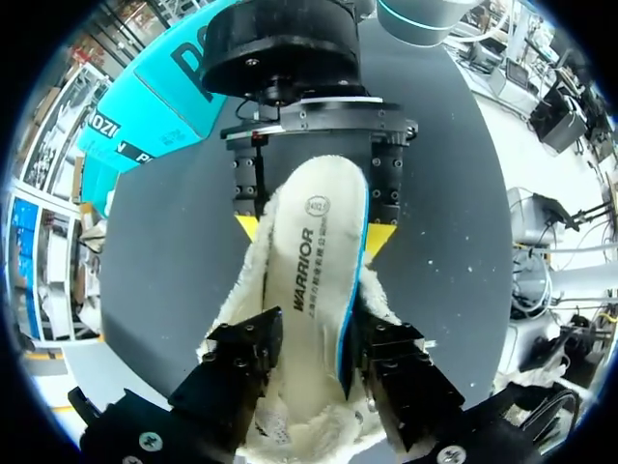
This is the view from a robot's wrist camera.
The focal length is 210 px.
From where the picture was taken, the blue-edged white insole at (x=311, y=243) is about 11.4cm away.
Seen from the camera, the black table at (x=155, y=272) lies at a depth of 20.6cm.
The distance of the blue-edged white insole at (x=311, y=243) from the black table at (x=155, y=272) is about 23.0cm.
The point at (x=397, y=359) lies at roughly 6.5cm from the camera.
Along the camera's viewing axis, the point at (x=387, y=185) is 11.6cm out.
Measured point to point, the point at (x=321, y=107) and the point at (x=361, y=302) are 11.3cm apart.
Looking through the camera, the point at (x=278, y=289) is about 11.6cm away.
The distance from the camera to the point at (x=434, y=170) comes out to 16.7cm.
